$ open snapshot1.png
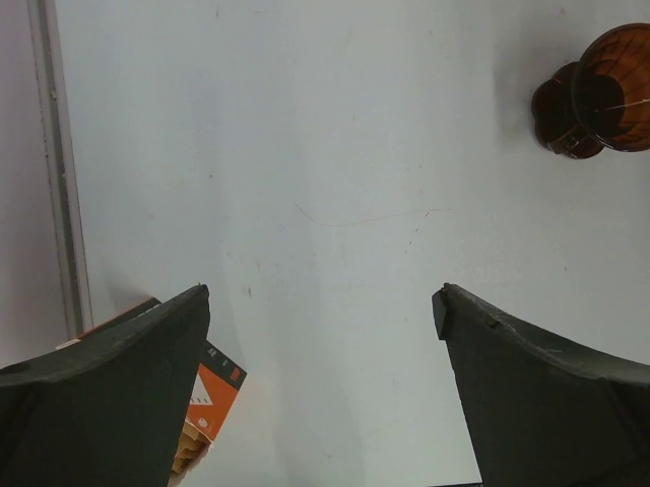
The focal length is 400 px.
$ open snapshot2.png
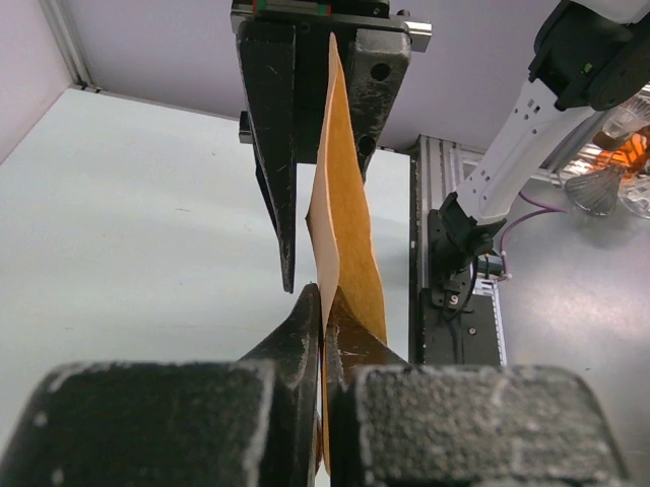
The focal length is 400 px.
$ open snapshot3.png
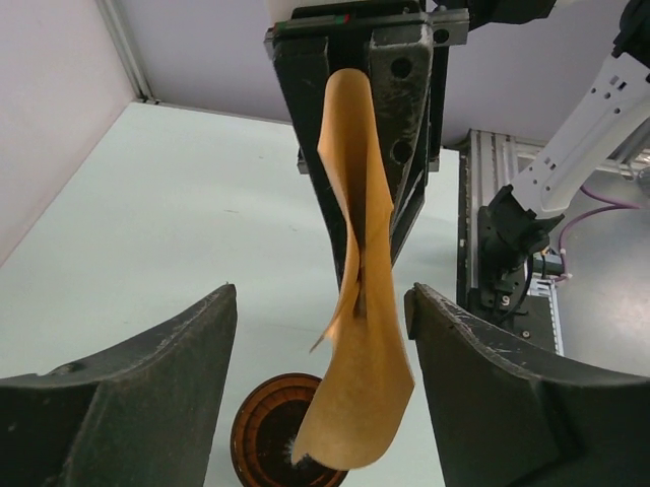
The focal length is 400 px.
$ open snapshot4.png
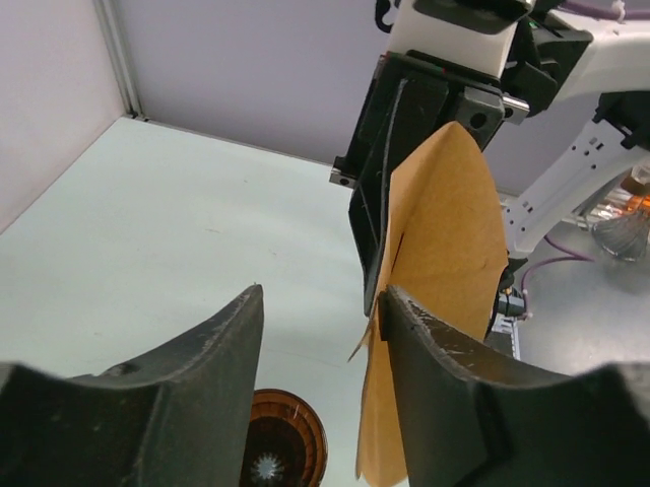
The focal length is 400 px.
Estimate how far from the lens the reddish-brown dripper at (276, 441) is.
approximately 40.2 centimetres

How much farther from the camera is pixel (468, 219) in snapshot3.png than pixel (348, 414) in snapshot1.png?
25.9 centimetres

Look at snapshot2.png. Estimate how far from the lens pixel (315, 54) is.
approximately 16.8 centimetres

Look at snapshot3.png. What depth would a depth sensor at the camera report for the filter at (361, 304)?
approximately 13.1 centimetres

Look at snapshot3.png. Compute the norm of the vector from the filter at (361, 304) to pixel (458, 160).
approximately 72.0 centimetres

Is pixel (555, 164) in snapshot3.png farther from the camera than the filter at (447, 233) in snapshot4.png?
yes

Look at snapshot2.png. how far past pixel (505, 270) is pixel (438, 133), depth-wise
approximately 17.5 centimetres

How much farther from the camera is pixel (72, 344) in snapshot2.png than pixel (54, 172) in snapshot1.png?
7.9 centimetres

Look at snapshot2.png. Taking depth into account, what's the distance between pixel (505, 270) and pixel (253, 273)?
approximately 41.5 centimetres

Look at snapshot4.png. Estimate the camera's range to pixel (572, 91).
approximately 31.1 centimetres

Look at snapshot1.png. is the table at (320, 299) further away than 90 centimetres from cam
no

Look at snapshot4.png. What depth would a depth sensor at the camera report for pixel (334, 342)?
approximately 59.7 centimetres

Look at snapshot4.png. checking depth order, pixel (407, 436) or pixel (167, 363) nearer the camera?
pixel (167, 363)

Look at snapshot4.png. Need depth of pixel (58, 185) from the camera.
approximately 72.0 centimetres

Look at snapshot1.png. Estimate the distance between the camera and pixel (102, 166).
approximately 41.1 centimetres

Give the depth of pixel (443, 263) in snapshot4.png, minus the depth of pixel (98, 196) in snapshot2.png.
-48.9 centimetres

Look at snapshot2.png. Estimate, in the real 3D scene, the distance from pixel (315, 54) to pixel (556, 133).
approximately 34.9 centimetres

